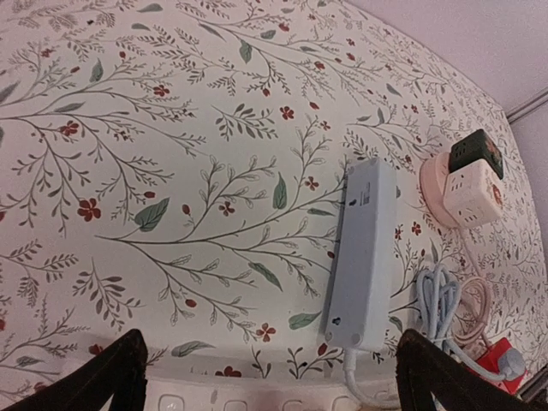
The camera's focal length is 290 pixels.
Please compute the straight-line distance between the white cube near <473, 190> and the blue-grey power strip near <364, 248>.
A: 31 centimeters B: 15 centimeters
Answer: B
From the viewpoint of this shot, is the spot at <366, 34> under 100 centimeters away?
A: Yes B: No
Answer: A
Of the blue-grey power strip near <364, 248> and the white cube near <473, 190>, which lies nearer to the camera?
A: the white cube B: the blue-grey power strip
Answer: B
More than 10 centimeters between the camera and the green cube near <474, 151>?
A: Yes B: No
Answer: A
Which is closer to where the photo was taken from, the spot at <230, 291> or the spot at <278, 211>?
A: the spot at <230, 291> B: the spot at <278, 211>
Answer: A
